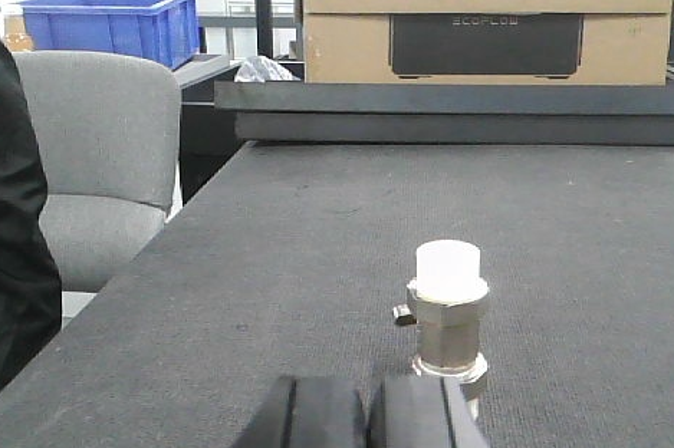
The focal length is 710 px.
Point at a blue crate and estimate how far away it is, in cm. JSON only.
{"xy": [148, 23], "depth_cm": 147.3}
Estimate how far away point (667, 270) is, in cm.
52.6
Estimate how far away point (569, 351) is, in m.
0.422
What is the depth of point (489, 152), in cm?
82.3
